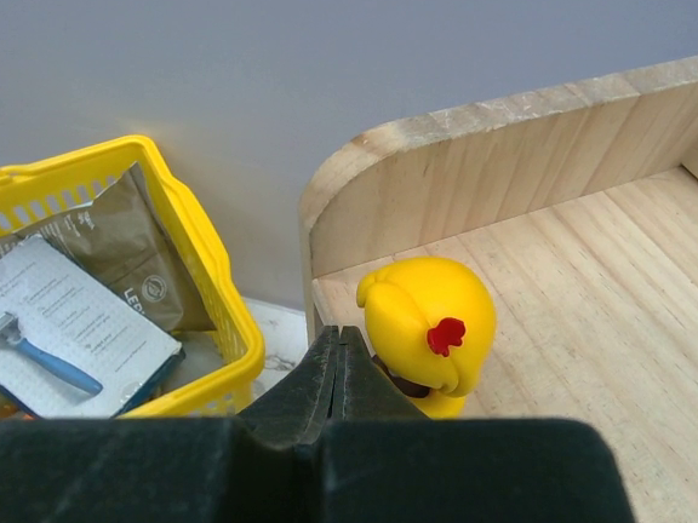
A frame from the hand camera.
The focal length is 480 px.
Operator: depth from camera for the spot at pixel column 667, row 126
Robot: Depth: 193 millimeters.
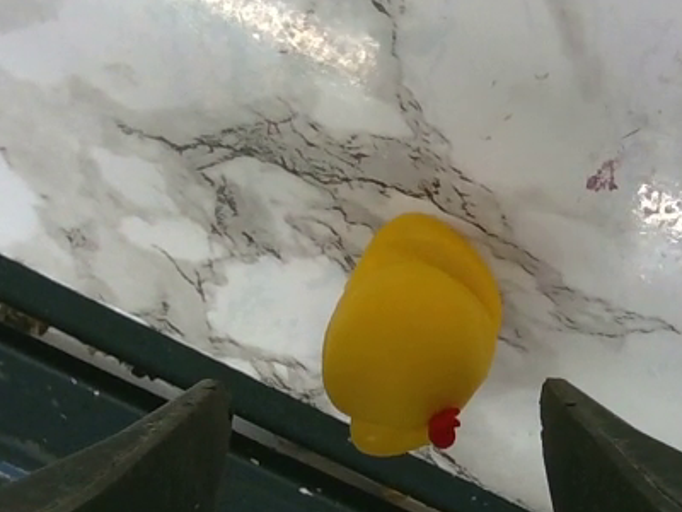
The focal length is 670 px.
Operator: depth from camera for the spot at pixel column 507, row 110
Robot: Depth: 159 millimeters.
